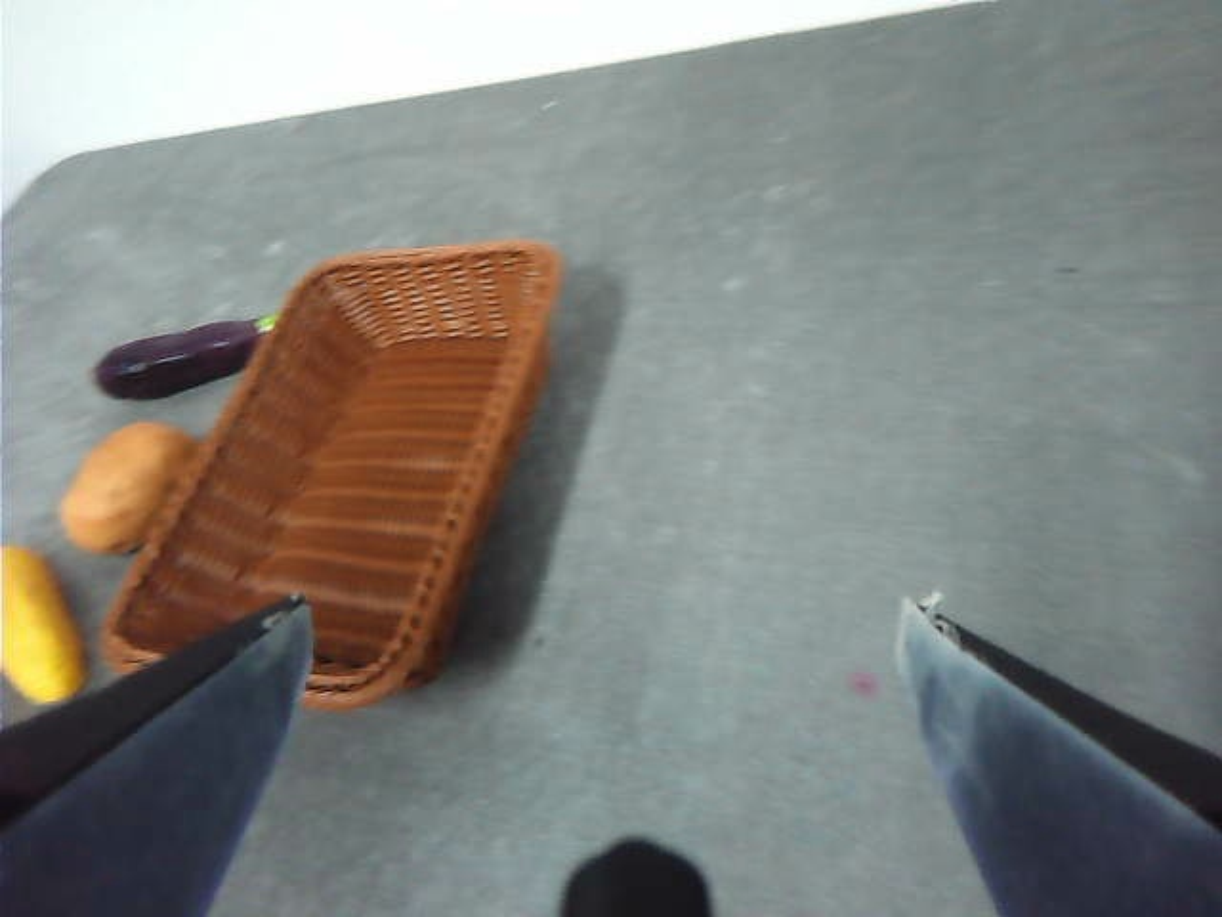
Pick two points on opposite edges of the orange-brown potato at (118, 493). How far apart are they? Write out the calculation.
Physical size ≈ 8.8 cm
Edges: (81, 548), (166, 425)
Size in pixels = √((166 - 81)² + (548 - 425)²) = 150 px
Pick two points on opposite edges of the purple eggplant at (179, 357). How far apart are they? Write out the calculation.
Physical size ≈ 4.1 cm
Edges: (173, 333), (187, 391)
Size in pixels = √((187 - 173)² + (391 - 333)²) = 60 px
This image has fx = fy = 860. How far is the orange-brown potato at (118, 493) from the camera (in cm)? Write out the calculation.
Depth = focal length · physical size / size in pixels = 860 · 8.8 / 150 = 50.5 cm
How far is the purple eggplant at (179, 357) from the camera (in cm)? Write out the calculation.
Depth = focal length · physical size / size in pixels = 860 · 4.1 / 60 = 58.8 cm
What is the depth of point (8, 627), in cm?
49.4
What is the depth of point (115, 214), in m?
0.823
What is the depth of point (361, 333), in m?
0.581
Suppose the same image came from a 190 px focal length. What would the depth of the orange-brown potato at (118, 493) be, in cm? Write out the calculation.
Depth = focal length · physical size / size in pixels = 190 · 8.8 / 150 = 11.1 cm
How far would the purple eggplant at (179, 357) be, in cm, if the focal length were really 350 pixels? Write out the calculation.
Depth = focal length · physical size / size in pixels = 350 · 4.1 / 60 = 23.9 cm
